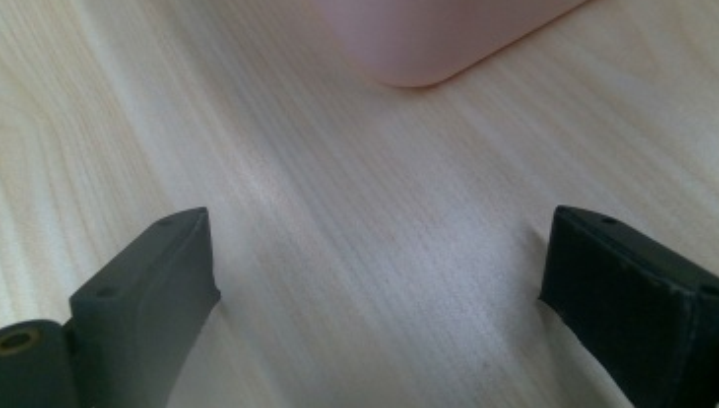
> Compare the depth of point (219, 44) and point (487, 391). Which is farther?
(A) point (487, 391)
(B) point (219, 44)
B
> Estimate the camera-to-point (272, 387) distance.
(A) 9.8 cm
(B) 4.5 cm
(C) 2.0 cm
A
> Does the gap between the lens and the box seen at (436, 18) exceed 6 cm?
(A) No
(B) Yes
B
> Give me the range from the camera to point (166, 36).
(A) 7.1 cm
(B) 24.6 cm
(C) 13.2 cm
C
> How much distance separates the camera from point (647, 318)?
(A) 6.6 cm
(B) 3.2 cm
A
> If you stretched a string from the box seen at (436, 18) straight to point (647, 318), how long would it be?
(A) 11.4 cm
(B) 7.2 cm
B
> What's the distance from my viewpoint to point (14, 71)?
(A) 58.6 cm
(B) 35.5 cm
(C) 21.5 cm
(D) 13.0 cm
D
